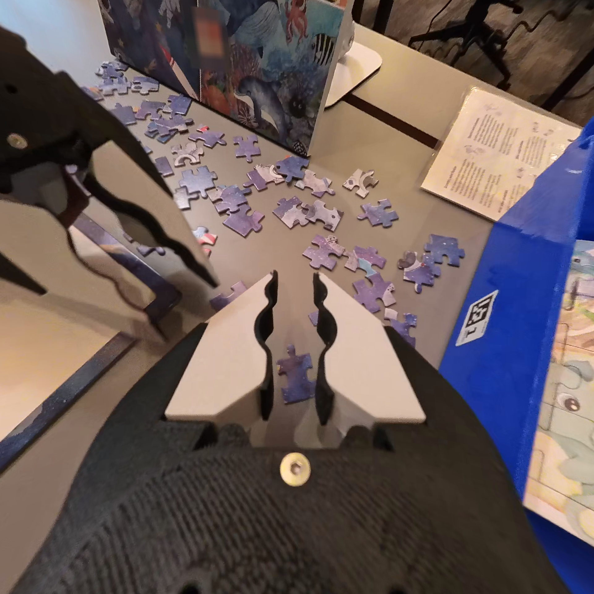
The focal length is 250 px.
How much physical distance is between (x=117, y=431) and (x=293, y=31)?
12.07 inches

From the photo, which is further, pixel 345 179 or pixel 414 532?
pixel 345 179

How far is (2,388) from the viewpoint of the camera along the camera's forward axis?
0.174 meters

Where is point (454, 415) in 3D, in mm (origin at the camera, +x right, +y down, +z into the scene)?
(40, 30, 64)

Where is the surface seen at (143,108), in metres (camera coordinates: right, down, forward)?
(-0.179, -0.220, 0.291)

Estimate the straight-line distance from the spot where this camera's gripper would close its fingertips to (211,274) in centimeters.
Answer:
6.6

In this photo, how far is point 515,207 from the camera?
22.4 centimetres

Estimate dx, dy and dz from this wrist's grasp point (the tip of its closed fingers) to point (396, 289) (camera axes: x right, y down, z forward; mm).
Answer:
(89, 8, 70)

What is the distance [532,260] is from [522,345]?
0.063 metres

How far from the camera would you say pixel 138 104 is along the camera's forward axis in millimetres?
295

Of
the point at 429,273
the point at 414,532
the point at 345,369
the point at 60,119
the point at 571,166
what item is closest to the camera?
the point at 414,532

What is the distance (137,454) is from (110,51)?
0.500 m

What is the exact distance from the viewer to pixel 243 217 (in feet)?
0.793

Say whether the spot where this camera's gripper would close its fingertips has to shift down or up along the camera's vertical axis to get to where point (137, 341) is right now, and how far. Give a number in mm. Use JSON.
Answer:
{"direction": "down", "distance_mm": 49}

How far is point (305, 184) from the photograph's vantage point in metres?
0.262

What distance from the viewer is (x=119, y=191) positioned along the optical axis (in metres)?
0.137

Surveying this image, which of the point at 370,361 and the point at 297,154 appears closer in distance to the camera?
the point at 370,361

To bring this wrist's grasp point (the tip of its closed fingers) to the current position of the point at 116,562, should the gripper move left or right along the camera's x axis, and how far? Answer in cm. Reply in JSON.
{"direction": "left", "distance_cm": 2.8}

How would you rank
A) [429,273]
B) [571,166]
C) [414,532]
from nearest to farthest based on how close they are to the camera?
[414,532] → [571,166] → [429,273]

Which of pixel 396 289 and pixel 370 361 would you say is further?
pixel 396 289

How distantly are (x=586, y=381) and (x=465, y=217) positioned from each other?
16.9 centimetres

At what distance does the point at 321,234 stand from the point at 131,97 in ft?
0.956

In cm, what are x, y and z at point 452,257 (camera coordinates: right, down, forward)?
(14.7, -3.7, 23.7)

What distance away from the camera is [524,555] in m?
0.043

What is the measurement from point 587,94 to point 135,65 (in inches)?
102.73

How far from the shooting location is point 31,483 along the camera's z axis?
15.5cm

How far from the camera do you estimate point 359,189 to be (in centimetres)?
26.4
